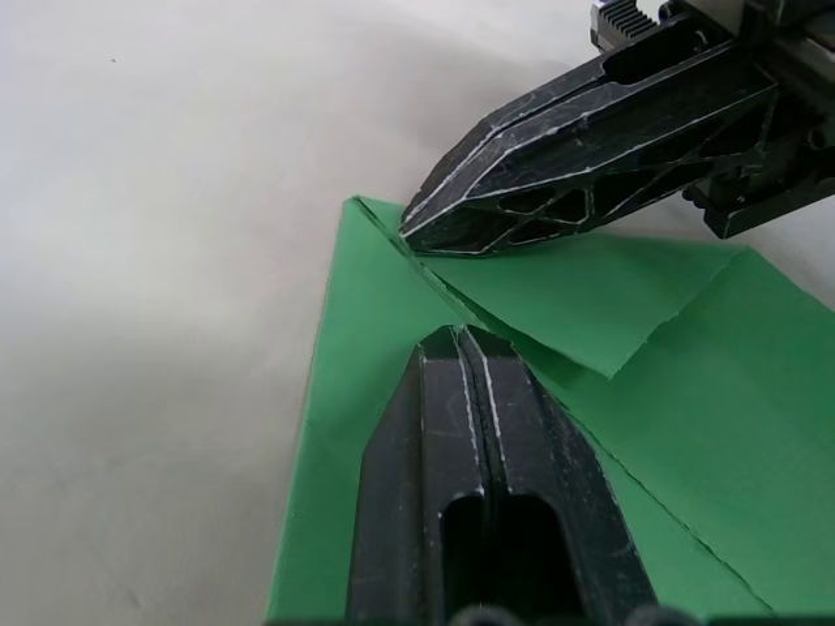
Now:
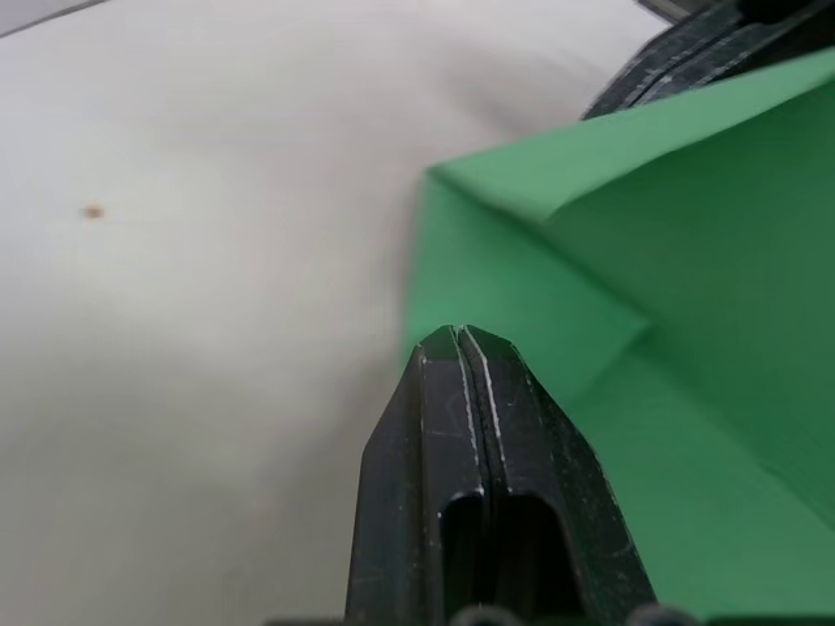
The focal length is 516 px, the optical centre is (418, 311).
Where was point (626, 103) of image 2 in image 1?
moved
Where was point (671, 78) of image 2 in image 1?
moved
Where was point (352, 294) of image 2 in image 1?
[258, 336]
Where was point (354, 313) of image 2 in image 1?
[259, 360]
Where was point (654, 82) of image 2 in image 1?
moved
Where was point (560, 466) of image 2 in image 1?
on the gripper
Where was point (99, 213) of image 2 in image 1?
out of view
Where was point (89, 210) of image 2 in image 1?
out of view
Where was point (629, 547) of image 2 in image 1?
on the gripper
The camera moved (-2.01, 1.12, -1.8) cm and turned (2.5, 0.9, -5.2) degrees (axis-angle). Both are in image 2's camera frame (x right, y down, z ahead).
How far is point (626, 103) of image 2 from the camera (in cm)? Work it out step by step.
Match in image 1: it moved, so can't triangulate
Depth by eye ≈ 10.3 cm
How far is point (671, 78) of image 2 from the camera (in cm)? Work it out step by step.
Match in image 1: it moved, so can't triangulate
Depth by eye ≈ 10.3 cm
